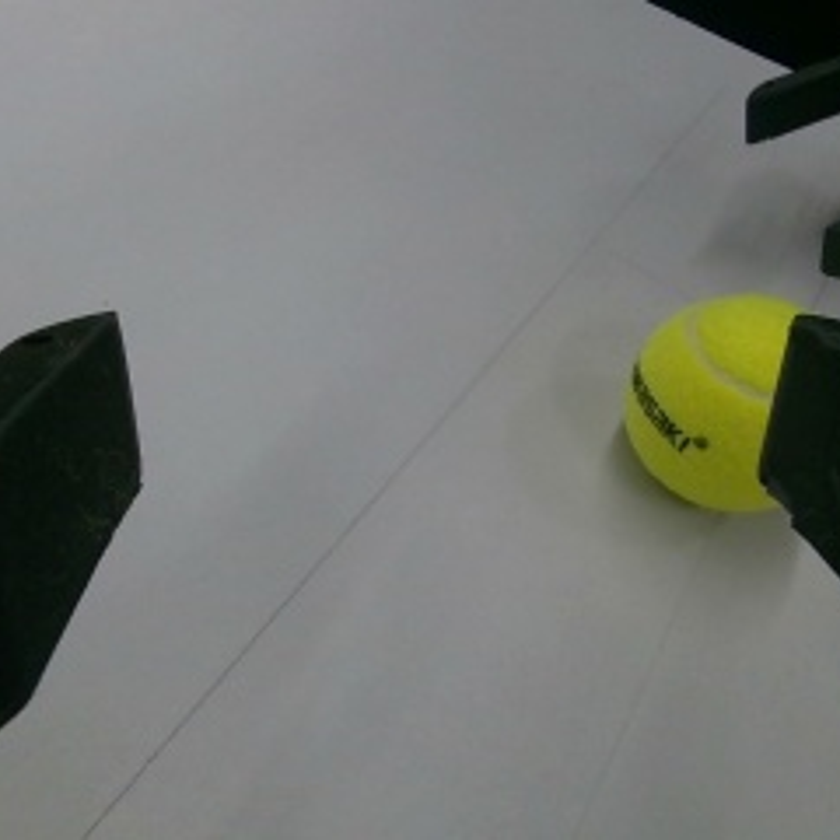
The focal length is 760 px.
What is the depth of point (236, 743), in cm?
18.2
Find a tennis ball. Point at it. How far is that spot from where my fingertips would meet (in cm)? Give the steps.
Where the fingertips would meet: pixel (436, 387), depth ~ 10.8 cm
Tennis ball: pixel (708, 400), depth ~ 20.7 cm
Forward = object depth - fingertip depth = 20.7 - 10.8 = 9.9 cm
Right of the fingertips ~ 7.9 cm
Down from the fingertips ~ -0.1 cm
Total distance = sqrt(forward**2 + right**2 + down**2) = sqrt(9.9**2 + 7.9**2 + (-0.1)**2) = 12.7 cm
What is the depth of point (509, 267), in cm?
30.1
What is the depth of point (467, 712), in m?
0.197
